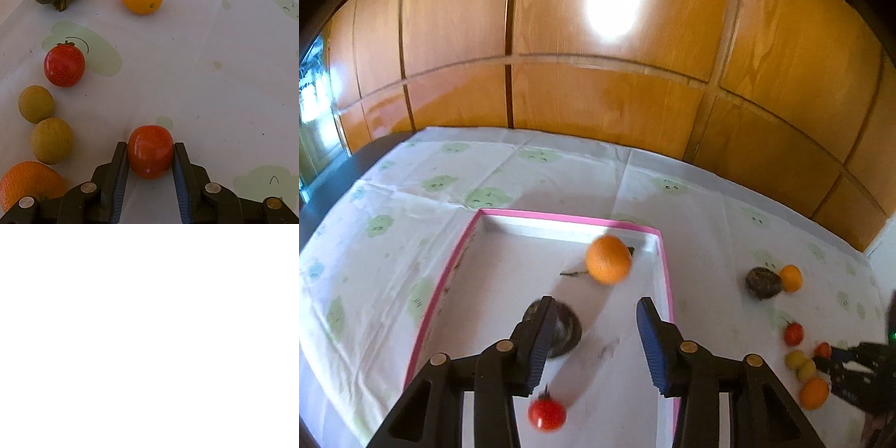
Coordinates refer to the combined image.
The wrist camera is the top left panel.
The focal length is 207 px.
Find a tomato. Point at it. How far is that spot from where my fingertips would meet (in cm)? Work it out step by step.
Where the fingertips would meet: at (152, 150), depth ≈ 12.9 cm
Tomato: at (150, 151), depth ≈ 10.4 cm
Forward = object depth − fingertip depth = 10.4 − 12.9 = -2.5 cm
Right of the fingertips ≈ -0.1 cm
Down from the fingertips ≈ -0.7 cm
Distance = √(forward² + right² + down²) = √((-2.5)² + (-0.1)² + (-0.7)²) = 2.6 cm
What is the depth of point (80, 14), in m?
0.156
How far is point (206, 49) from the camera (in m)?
0.154
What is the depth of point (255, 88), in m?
0.146
